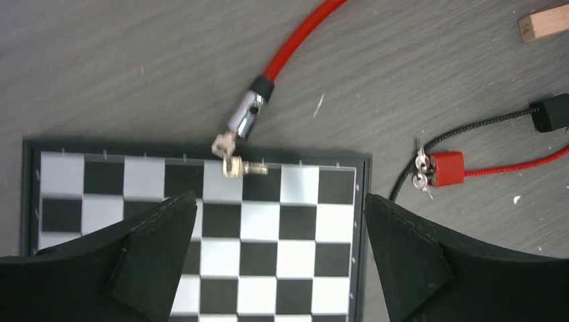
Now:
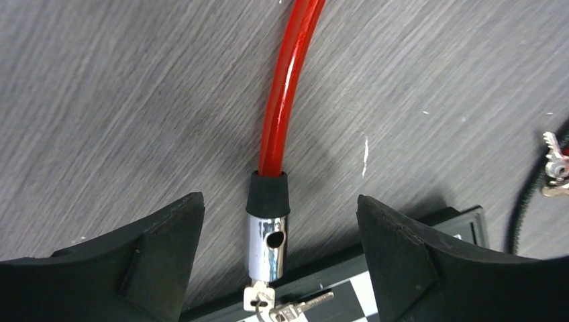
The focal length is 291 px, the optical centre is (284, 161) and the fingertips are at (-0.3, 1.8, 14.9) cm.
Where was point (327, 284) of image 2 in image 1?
[267, 161]
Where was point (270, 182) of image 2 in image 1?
[267, 80]
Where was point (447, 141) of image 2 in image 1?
[365, 119]
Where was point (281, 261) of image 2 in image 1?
[249, 127]
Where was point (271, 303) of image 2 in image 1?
[229, 152]
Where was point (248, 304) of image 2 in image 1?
[215, 146]
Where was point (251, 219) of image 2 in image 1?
[248, 92]
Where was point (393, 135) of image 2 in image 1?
[337, 100]
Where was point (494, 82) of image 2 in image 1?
[397, 98]
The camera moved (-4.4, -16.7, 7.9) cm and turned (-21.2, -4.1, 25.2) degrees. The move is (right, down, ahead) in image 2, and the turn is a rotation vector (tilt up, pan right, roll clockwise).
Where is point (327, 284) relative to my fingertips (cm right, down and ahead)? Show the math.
Match in image 1: (267, 161)
Lens distortion: small
Without the rotation = (267, 161) rotated by (21.2, 4.1, -25.2) degrees = (264, 55)
Shift in y = 55 − 284 = -229 px
Pixels from centre = 55 − 161 = -106 px
Depth = (focal length × move down − pixels from centre × move ahead) ÷ shift = (291 × (-16.7) − (-106) × 7.9) ÷ (-229) = (-4859.7 − (-837.4)) ÷ (-229) = -4022.3 ÷ (-229) = 17.6 cm
Right of the camera = (x − centre x) × depth ÷ focal length = (327 − 284) × 17.6 ÷ 291 = 2.6 cm
Down from the camera = (y − centre y) × depth ÷ focal length = (284 − 161) × 17.6 ÷ 291 = 7.4 cm
Offset = (right, down, depth) − fingertips = (2.6, 7.4, 17.6) − (-0.3, 1.8, 14.9) = (2.9, 5.6, 2.7) cm
Would the fingertips close on that exact spot? no
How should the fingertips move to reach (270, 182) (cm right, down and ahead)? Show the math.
Match in image 1: (267, 80)
Lens distortion: small
Without the rotation = (267, 80) rotated by (21.2, 4.1, -25.2) degrees = (221, -37)
Shift in y = -37 − 182 = -219 px
Pixels from centre = -37 − 161 = -198 px
Depth = (focal length × move down − pixels from centre × move ahead) ÷ shift = (291 × (-16.7) − (-198) × 7.9) ÷ (-219) = (-4859.7 − (-1564.2)) ÷ (-219) = -3295.5 ÷ (-219) = 15.0 cm
Right of the camera = (x − centre x) × depth ÷ focal length = (270 − 284) × 15.0 ÷ 291 = -0.7 cm
Down from the camera = (y − centre y) × depth ÷ focal length = (182 − 161) × 15.0 ÷ 291 = 1.1 cm
Offset = (right, down, depth) − fingertips = (-0.7, 1.1, 15.0) − (-0.3, 1.8, 14.9) = (-0.4, -0.7, 0.1) cm
Would the fingertips close on that exact spot? maybe
